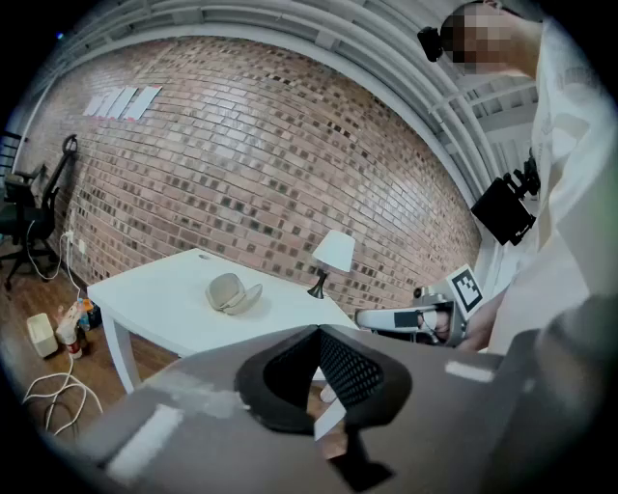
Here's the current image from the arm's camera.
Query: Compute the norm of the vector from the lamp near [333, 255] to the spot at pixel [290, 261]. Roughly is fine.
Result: ~27 cm
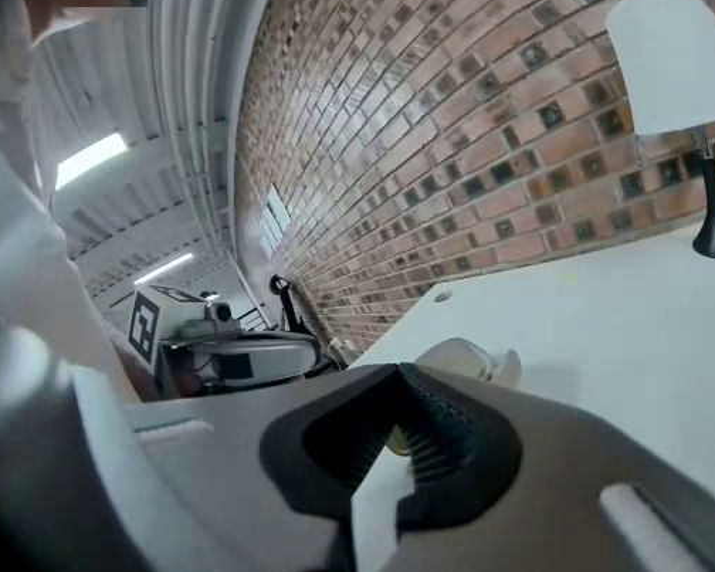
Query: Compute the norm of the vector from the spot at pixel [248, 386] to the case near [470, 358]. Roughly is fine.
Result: ~25 cm
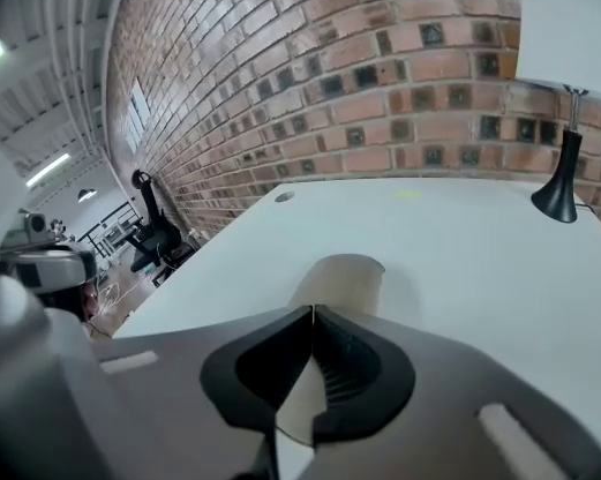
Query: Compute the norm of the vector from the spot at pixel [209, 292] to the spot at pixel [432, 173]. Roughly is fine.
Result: ~50 cm
